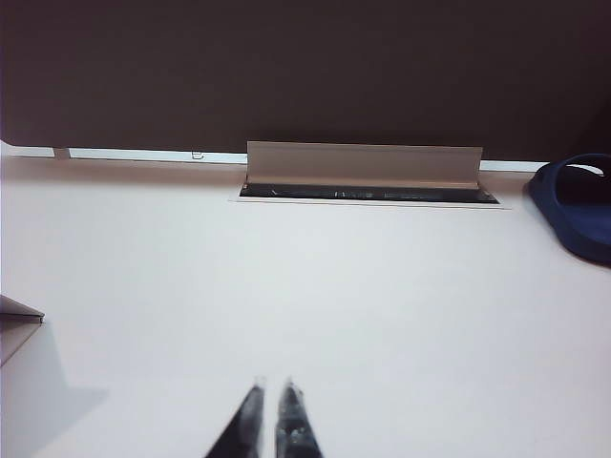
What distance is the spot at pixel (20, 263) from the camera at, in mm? About 442 millimeters.
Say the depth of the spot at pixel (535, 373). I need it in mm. About 326 millimeters.
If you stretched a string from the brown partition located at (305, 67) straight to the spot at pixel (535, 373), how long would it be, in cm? About 49.4 centimeters.
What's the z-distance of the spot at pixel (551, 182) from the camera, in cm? About 56.4 centimeters.
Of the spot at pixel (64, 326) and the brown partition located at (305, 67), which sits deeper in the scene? The brown partition located at (305, 67).
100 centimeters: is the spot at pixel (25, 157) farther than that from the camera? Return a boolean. False
